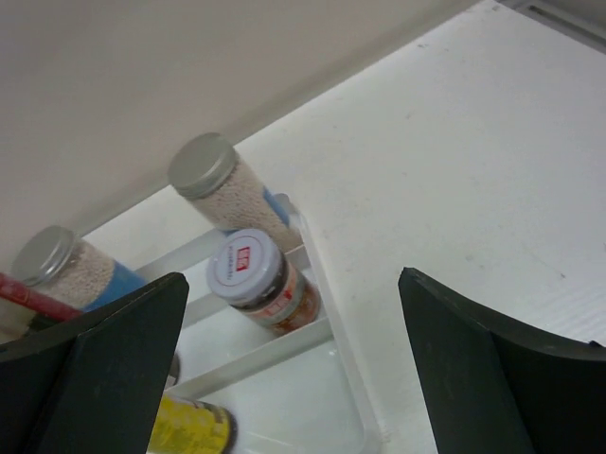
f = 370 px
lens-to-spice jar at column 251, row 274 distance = 0.276 metres
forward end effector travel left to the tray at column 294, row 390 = 0.018 metres
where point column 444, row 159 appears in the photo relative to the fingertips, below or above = above
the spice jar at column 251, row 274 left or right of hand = left
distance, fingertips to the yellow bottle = 0.186 metres
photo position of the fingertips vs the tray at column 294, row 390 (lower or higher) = higher
